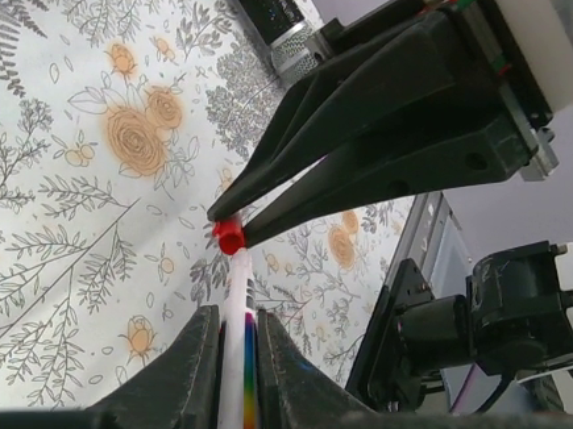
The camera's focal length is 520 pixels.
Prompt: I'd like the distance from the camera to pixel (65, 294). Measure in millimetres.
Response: 232 millimetres.

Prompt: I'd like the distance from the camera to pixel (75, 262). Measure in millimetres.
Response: 243 millimetres.

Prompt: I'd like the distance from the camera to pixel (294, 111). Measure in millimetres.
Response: 246 millimetres.

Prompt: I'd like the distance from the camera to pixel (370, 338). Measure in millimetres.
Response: 447 millimetres.

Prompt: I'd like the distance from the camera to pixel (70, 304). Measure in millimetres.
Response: 232 millimetres.

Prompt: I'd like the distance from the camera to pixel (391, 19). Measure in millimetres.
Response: 211 millimetres.

